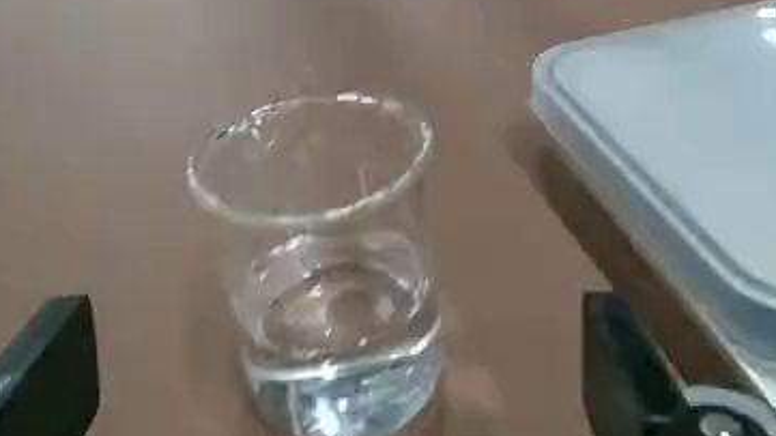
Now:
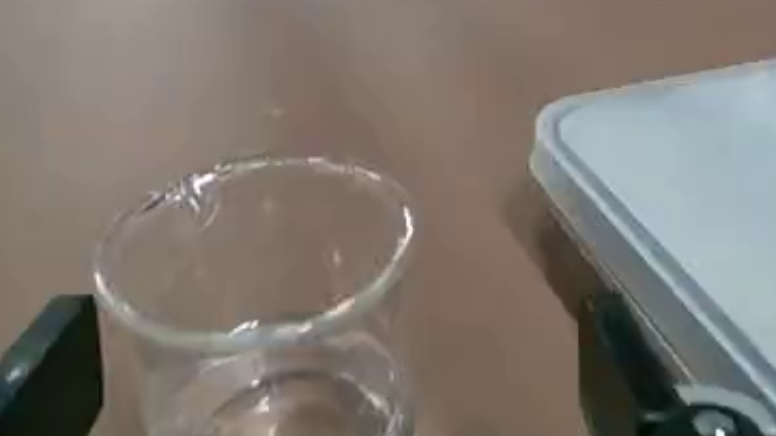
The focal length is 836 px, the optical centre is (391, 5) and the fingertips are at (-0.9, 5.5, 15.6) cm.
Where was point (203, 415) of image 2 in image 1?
[269, 296]
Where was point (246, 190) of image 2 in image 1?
[293, 122]
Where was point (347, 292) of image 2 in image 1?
[379, 187]
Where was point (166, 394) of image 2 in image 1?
[242, 274]
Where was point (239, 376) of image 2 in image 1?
[296, 270]
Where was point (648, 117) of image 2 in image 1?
[632, 59]
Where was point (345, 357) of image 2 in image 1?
[377, 253]
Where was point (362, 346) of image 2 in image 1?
[391, 245]
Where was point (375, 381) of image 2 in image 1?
[401, 268]
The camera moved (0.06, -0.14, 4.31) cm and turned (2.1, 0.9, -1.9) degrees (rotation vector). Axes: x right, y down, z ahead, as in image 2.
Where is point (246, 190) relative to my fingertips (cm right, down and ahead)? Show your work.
Match in image 1: (293, 122)
Lens distortion: small
Corrected for the turn = (293, 122) rotated by (-2.1, -0.9, 1.9) degrees = (275, 150)
Shift in y = 150 - 190 = -40 px
Pixels from centre = 150 - 5 = 145 px
Depth = (focal length × move down - pixels from centre × move ahead) / shift = (836 × (-0.14) - 145 × 4.31) / (-40) = (-117.04 - 624.95) / (-40) = -741.99 / (-40) = 18.5 cm
Right of the camera = (x - centre x) × depth / focal length = (246 - 391) × 18.5 / 836 = -3.2 cm
Down from the camera = (y - centre y) × depth / focal length = (190 - 5) × 18.5 / 836 = 4.1 cm
From the fingertips = (right, down, depth) - fingertips = (-3.2, 4.1, 18.5) - (-0.9, 5.5, 15.6) = (-2.3, -1.4, 2.9) cm
Would the fingertips close on that exact spot? no
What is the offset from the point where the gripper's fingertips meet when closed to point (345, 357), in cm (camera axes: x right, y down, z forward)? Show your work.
Match in image 1: (377, 253)
Lens distortion: small
Corrected for the turn = (377, 253) rotated by (-2.1, -0.9, 1.9) degrees = (355, 286)
Shift in y = 286 - 357 = -71 px
Pixels from centre = 286 - 5 = 281 px
Depth = (focal length × move down - pixels from centre × move ahead) / shift = (836 × (-0.14) - 281 × 4.31) / (-71) = (-117.04 - 1211.11) / (-71) = -1328.15 / (-71) = 18.7 cm
Right of the camera = (x - centre x) × depth / focal length = (345 - 391) × 18.7 / 836 = -1.0 cm
Down from the camera = (y - centre y) × depth / focal length = (357 - 5) × 18.7 / 836 = 7.9 cm
From the fingertips = (right, down, depth) - fingertips = (-1.0, 7.9, 18.7) - (-0.9, 5.5, 15.6) = (-0.1, 2.4, 3.1) cm
Would the fingertips close on that exact spot? no
